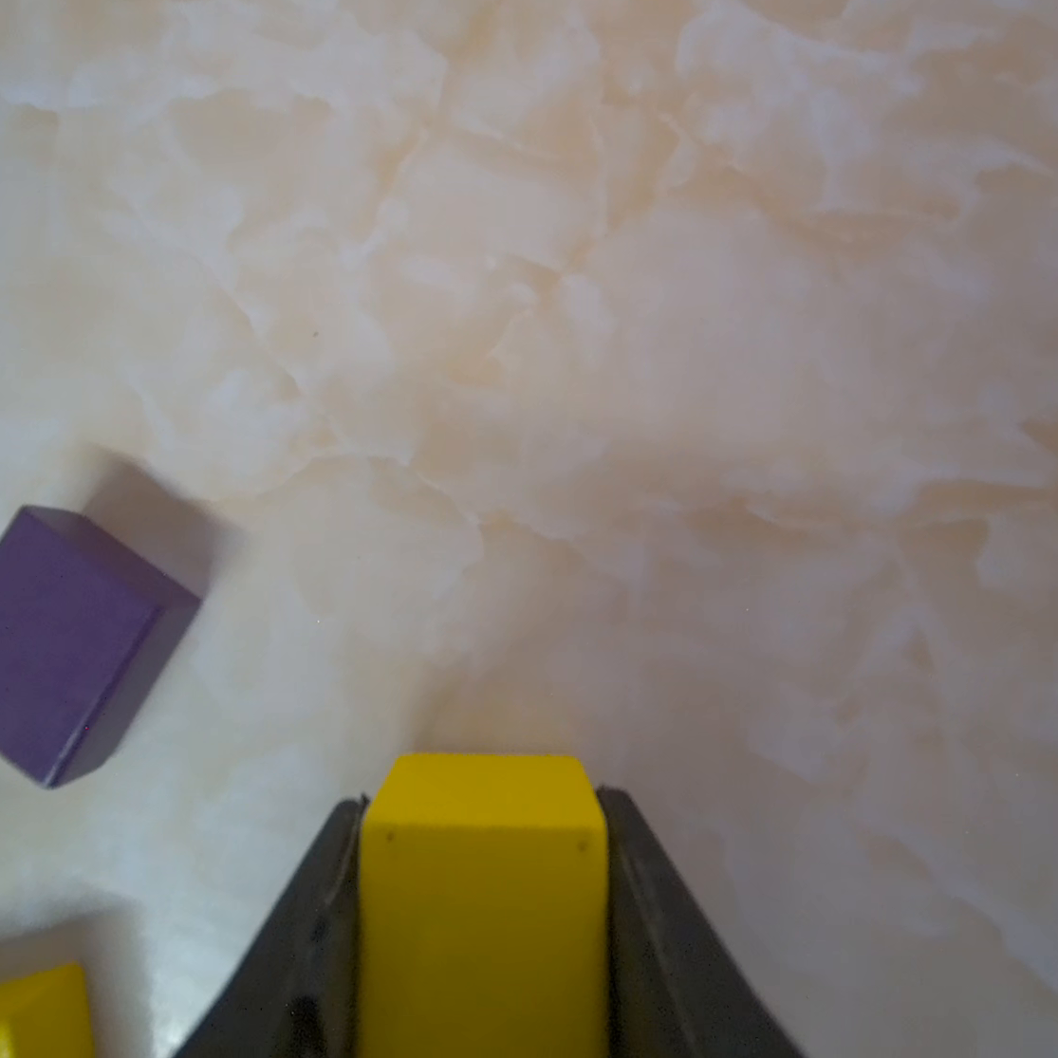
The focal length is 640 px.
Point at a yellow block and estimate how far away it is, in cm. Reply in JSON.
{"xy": [484, 834], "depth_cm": 7.4}
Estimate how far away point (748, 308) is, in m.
0.12
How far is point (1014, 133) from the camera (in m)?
0.12
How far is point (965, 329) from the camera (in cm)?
11.2
